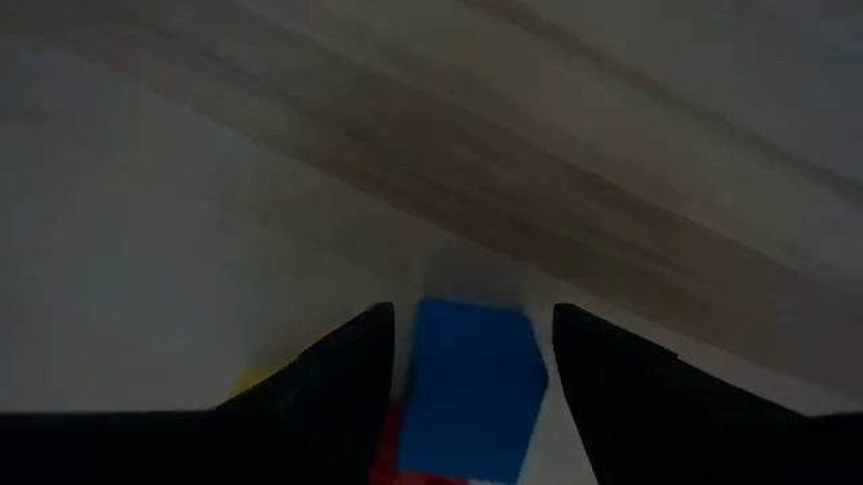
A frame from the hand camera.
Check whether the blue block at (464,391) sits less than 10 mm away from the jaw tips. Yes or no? No
